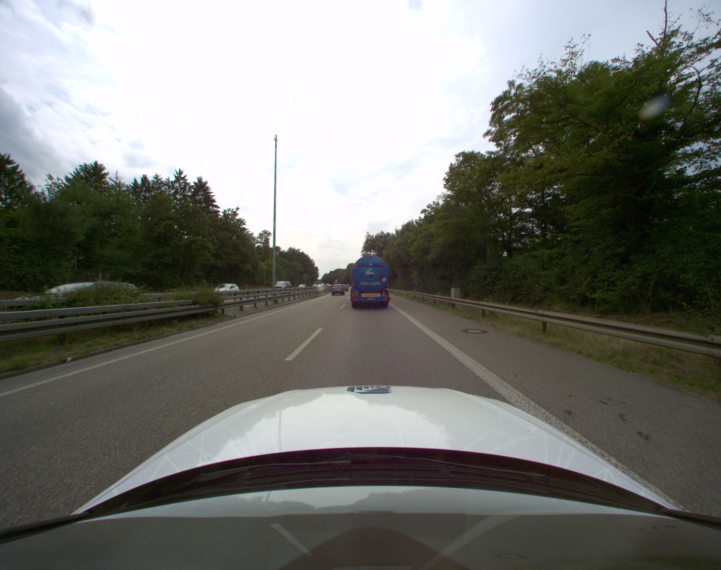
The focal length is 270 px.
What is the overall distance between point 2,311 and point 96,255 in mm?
35507

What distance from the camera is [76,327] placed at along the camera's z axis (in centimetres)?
628

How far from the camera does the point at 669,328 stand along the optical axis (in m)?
4.54

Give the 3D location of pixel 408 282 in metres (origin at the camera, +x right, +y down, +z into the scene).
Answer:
(7.77, -0.07, 49.09)

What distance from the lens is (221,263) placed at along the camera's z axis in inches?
1679

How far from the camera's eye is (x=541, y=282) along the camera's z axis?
1347cm

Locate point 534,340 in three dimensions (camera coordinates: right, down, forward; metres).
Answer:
(4.58, 1.52, 7.30)

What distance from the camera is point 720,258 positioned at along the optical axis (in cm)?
712

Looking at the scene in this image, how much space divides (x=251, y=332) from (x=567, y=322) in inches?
365

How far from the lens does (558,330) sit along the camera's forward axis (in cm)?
785

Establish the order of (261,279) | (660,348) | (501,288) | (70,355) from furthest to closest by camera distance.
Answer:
1. (261,279)
2. (501,288)
3. (70,355)
4. (660,348)

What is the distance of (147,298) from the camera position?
9174mm

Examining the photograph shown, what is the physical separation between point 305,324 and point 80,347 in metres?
6.12

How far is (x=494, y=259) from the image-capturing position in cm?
1832

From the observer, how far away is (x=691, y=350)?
13.9ft

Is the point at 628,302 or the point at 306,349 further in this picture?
the point at 628,302

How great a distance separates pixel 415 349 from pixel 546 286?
1063cm

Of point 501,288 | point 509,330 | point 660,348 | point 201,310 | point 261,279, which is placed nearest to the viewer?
point 660,348

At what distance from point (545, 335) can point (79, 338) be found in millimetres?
12256

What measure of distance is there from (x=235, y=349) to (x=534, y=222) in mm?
18743

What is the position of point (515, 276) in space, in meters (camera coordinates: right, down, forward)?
(8.42, -0.40, 15.11)

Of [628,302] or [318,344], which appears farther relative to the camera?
[628,302]

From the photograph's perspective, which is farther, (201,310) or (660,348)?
(201,310)
